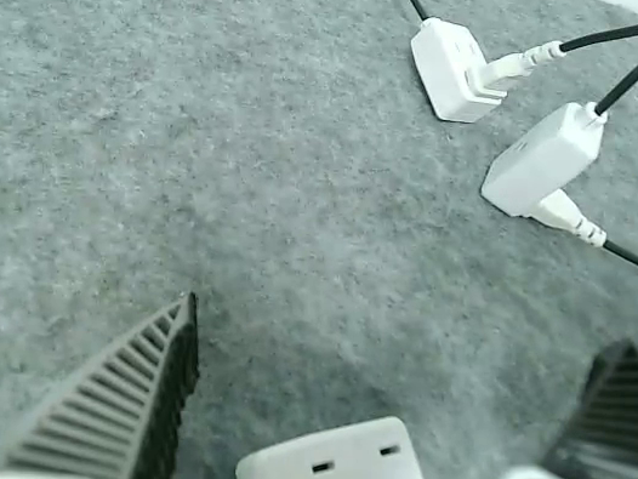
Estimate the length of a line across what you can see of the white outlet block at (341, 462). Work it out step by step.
Real span: about 5.1 cm
Edge pixels: (239, 462), (417, 462)
Span in the image = 417 - 239 = 178 px
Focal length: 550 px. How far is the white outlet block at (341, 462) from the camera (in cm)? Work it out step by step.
Depth = focal length * real span / span in the image = 550 * 5.1 / 178 = 15.8 cm
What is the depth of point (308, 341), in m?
0.185
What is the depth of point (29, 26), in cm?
21.8
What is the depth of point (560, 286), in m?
0.244
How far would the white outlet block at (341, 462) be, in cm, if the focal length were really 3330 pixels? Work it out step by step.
Depth = focal length * real span / span in the image = 3330 * 5.1 / 178 = 95.4 cm
